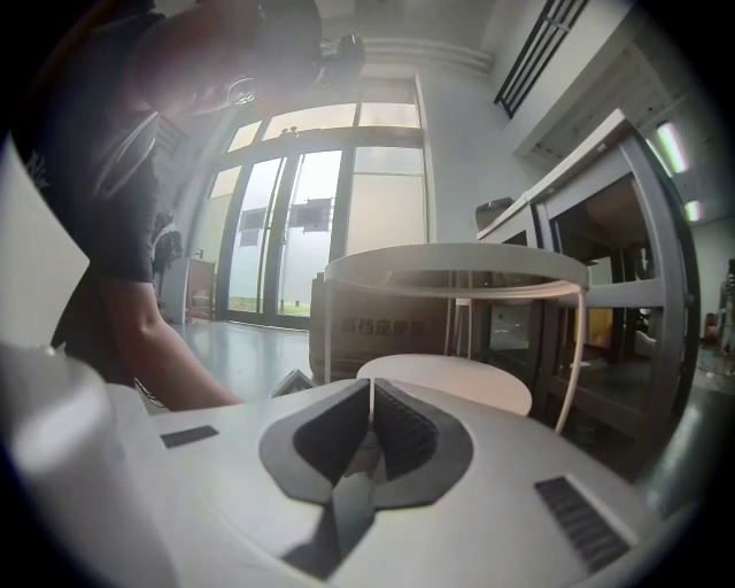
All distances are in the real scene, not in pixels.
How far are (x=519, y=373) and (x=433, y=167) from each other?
1.950m

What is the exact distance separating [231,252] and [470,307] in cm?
275.2

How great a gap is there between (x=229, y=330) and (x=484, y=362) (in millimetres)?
2161

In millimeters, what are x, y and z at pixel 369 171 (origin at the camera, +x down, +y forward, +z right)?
(-1565, 1927, -35)

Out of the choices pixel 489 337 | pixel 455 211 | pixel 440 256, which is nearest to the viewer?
pixel 440 256

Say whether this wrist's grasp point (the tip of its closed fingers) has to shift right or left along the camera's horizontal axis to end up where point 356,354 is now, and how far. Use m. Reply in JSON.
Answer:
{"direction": "left", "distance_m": 0.067}

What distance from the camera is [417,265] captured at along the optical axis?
169 mm

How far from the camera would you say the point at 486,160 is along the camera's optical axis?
1.509 meters

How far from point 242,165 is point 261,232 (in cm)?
138.2

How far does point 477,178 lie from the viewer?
1.507 meters

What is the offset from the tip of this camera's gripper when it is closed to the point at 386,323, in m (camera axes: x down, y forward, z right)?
(0.081, 0.708, 0.076)

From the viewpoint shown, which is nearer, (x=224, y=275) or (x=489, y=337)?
(x=489, y=337)

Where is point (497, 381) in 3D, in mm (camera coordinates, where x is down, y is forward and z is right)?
(231, 373, 335)

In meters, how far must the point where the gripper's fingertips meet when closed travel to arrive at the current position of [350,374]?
0.784

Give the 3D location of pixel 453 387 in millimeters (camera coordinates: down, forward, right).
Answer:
(226, 371, 197)

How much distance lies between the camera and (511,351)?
591 millimetres

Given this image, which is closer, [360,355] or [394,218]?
[360,355]

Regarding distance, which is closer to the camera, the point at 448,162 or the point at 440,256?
the point at 440,256

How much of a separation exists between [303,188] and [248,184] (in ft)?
3.218

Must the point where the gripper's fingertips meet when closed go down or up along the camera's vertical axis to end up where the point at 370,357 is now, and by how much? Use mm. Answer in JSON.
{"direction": "down", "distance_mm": 250}

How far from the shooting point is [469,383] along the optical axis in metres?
0.387

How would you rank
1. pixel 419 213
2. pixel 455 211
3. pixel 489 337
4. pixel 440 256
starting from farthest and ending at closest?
pixel 419 213 > pixel 455 211 > pixel 489 337 > pixel 440 256

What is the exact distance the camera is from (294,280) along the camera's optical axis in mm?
1931

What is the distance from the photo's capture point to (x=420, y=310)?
2.668ft

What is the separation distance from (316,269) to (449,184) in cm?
171.1

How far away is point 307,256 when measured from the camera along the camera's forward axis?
1.926 meters

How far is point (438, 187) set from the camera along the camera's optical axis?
4.998 feet
